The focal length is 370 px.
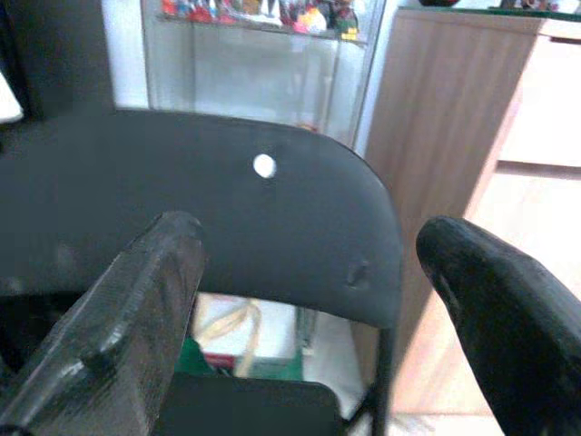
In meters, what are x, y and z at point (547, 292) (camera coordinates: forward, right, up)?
(0.064, 0.044, -0.013)

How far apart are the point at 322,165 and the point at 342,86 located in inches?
25.02

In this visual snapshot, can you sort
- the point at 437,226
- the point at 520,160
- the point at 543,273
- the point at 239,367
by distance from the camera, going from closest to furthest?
the point at 543,273, the point at 437,226, the point at 520,160, the point at 239,367

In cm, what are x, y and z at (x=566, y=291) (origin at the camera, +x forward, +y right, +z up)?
(6.4, 4.7, -1.3)

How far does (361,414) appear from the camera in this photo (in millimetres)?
433

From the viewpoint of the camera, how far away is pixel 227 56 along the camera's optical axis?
0.884 metres

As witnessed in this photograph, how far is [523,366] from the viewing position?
63 millimetres

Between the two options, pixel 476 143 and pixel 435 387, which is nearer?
pixel 476 143

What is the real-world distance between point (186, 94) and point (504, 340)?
0.838 m

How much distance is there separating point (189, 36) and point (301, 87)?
294 millimetres

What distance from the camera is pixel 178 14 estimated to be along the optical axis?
62.0 cm

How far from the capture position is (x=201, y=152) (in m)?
0.350

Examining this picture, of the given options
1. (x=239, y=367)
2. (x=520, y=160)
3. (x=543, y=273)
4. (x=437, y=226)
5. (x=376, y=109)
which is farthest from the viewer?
(x=376, y=109)

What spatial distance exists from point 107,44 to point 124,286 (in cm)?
97.1

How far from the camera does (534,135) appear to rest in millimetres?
470

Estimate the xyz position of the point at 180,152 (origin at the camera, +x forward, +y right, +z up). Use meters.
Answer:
(0.348, -0.108, 0.061)

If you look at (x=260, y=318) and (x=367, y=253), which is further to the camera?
(x=260, y=318)

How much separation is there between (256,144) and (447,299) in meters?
0.288

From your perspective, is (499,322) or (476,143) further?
(476,143)

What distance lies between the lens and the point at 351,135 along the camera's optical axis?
2.413 ft

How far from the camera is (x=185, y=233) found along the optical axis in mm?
88

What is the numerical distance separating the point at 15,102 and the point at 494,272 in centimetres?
65.2

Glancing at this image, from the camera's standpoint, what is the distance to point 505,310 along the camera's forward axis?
68mm
